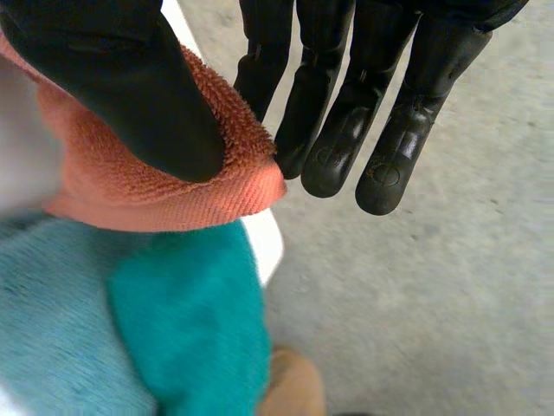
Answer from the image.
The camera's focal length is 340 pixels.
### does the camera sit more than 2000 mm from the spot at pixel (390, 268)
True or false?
False.

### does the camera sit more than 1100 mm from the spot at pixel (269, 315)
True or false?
False.

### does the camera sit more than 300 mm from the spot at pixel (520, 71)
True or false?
True.

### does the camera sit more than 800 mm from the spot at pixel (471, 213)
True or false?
False.

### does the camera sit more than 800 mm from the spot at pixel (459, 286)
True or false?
False.

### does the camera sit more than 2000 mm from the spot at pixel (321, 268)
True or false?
False.

